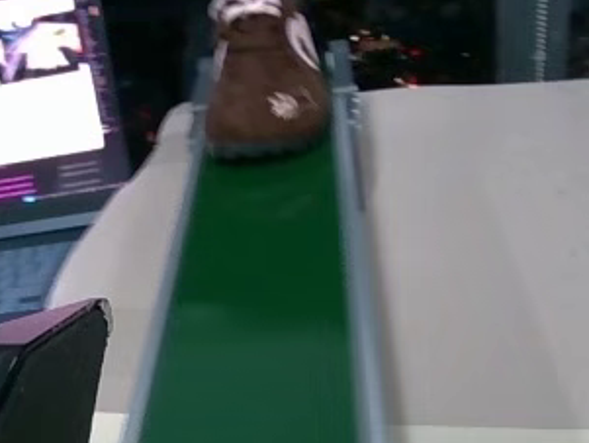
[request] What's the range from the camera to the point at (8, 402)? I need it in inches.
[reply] About 2.8 in.
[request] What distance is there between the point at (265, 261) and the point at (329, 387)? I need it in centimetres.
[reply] About 9.1 cm.
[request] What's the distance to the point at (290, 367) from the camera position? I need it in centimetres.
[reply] About 28.6 cm.
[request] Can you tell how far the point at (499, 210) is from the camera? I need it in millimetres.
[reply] About 470 mm.
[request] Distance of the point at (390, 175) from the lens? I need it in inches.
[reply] About 20.6 in.
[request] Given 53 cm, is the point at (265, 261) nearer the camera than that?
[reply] Yep.
